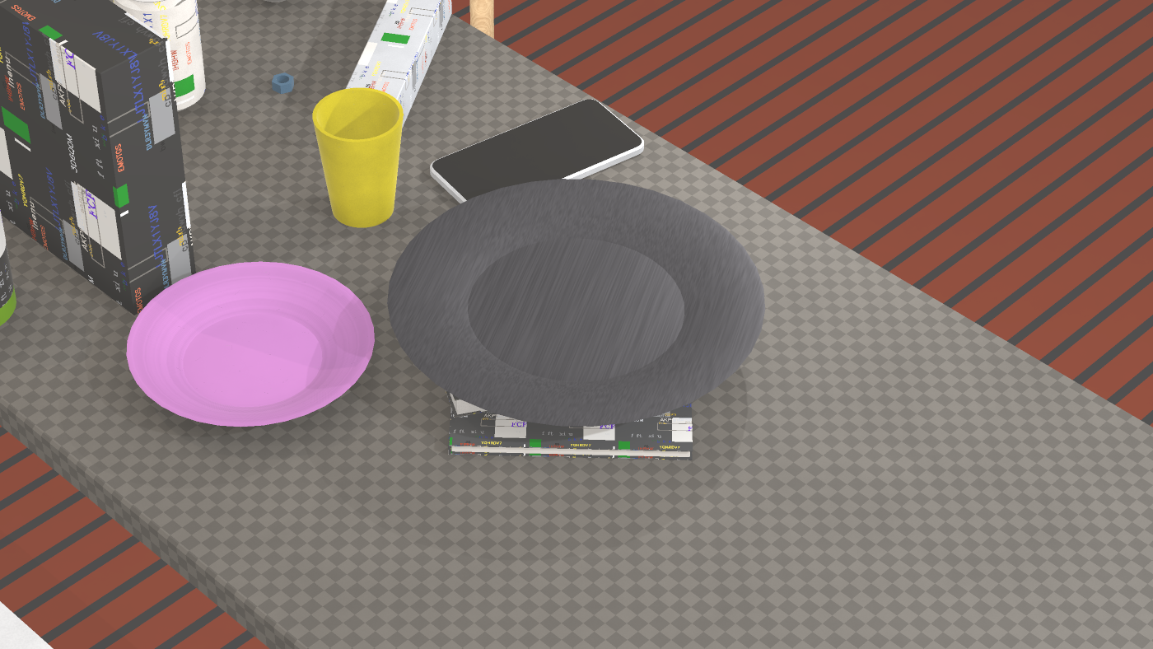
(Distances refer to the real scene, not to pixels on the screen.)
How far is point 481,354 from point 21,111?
1.232 ft

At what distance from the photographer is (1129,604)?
1.581m

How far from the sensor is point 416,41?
77.77 inches

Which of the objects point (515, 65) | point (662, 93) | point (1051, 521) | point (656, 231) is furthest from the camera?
point (662, 93)

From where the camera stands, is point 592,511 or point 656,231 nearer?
point 592,511

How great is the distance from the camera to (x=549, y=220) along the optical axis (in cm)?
181.0

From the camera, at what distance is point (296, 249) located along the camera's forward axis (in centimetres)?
183.6

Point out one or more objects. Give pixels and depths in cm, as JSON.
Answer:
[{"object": "nut", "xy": [282, 83], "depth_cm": 197.8}, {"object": "cup", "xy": [360, 153], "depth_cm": 179.8}]

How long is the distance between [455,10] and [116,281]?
1521 millimetres

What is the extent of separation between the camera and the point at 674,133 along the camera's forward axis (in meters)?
3.036

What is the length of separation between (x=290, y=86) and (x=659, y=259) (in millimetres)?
381

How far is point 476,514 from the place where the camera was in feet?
5.355

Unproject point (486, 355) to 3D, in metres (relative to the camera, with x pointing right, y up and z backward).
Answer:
(-0.063, -0.022, -1.703)

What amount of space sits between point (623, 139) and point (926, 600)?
513 mm

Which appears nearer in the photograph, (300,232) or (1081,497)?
(1081,497)

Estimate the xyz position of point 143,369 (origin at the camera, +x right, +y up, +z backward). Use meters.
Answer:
(-0.302, -0.031, -1.707)

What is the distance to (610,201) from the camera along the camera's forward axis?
1.822 metres

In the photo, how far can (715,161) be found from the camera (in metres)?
2.995
